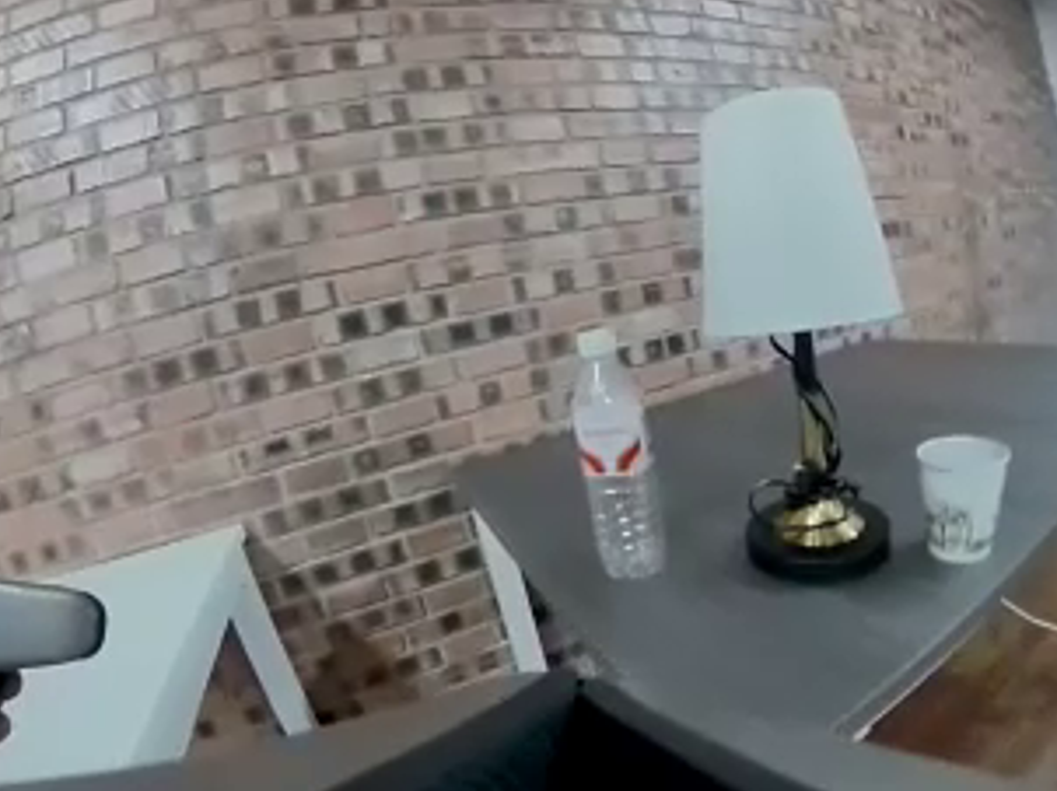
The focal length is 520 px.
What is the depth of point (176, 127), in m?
0.703
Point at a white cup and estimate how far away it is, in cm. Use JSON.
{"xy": [960, 474], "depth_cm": 34.9}
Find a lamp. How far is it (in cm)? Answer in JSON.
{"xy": [789, 225], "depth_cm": 33.8}
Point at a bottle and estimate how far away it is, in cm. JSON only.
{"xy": [610, 418], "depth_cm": 43.6}
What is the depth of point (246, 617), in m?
0.789
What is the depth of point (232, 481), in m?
0.816
